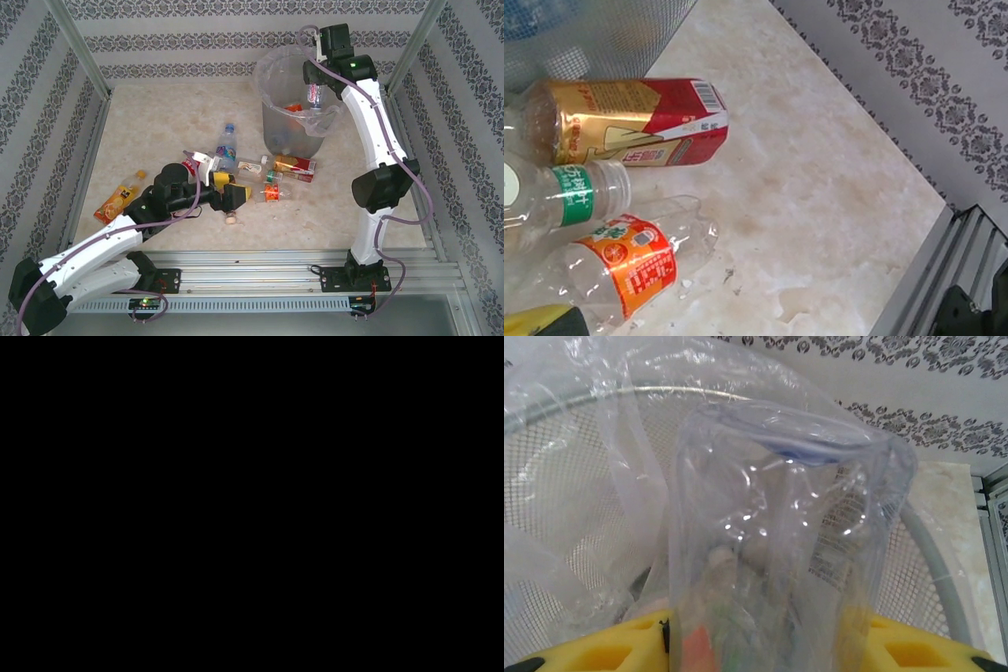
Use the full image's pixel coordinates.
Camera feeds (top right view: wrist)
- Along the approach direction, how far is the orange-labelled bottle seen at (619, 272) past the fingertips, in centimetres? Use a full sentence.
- Along the gripper's pointing direction, the orange-labelled bottle seen at (619, 272) lies ahead of the fingertips by 13.9 cm.
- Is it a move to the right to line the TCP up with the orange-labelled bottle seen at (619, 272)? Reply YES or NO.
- NO
